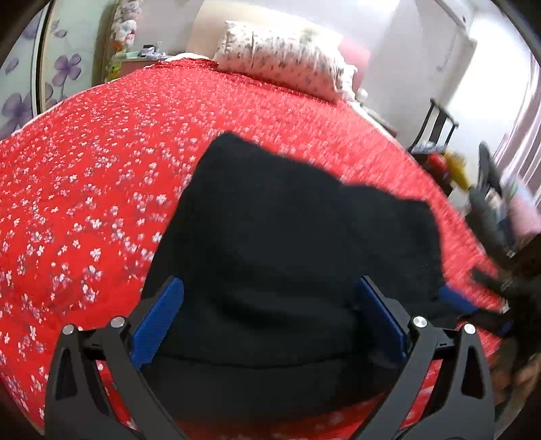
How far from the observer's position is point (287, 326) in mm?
122

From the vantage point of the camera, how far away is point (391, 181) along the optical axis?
0.471 metres

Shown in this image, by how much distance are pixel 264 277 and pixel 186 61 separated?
4.543 feet

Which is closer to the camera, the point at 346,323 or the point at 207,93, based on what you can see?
the point at 346,323

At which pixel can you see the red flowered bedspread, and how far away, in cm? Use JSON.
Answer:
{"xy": [101, 176], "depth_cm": 18.8}

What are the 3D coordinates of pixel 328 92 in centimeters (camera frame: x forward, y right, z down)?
(98.0, 33.3, -73.3)

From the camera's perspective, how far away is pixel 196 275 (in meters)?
0.134

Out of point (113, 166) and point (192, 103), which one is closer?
point (113, 166)

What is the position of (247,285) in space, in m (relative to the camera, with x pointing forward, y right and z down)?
(0.134, -0.015, 0.042)

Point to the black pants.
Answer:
[298,244]

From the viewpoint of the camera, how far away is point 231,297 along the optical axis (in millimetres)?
129

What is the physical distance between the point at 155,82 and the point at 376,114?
1952 mm

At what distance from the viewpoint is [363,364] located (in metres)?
0.108

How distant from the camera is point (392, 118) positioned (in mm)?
1773

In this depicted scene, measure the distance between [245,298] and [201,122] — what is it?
14.13 inches

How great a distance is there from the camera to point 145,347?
0.062 meters

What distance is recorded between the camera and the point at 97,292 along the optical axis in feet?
0.325

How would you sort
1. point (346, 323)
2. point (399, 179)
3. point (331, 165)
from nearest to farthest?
point (346, 323), point (331, 165), point (399, 179)

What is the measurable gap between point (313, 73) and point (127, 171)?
1096 mm
